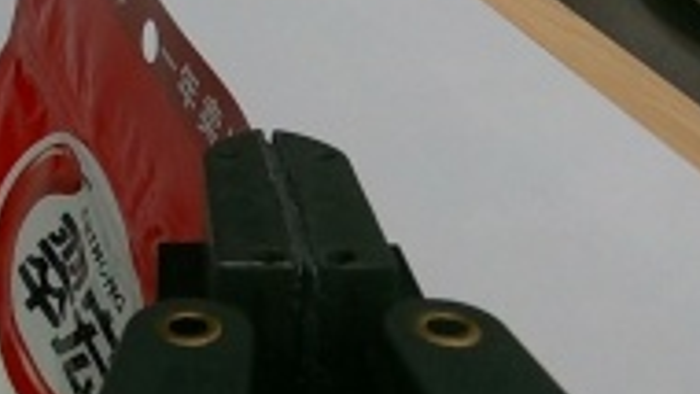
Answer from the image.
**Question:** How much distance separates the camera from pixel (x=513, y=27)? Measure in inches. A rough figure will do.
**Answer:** 18 inches

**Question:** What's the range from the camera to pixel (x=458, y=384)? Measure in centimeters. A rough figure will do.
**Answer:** 7 centimeters

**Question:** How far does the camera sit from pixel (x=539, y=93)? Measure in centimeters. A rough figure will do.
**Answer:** 41 centimeters

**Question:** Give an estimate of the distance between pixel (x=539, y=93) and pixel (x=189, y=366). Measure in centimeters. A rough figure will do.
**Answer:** 37 centimeters

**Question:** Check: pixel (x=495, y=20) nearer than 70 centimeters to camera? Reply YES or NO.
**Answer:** YES

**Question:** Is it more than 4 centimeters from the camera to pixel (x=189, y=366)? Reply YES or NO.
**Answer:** YES

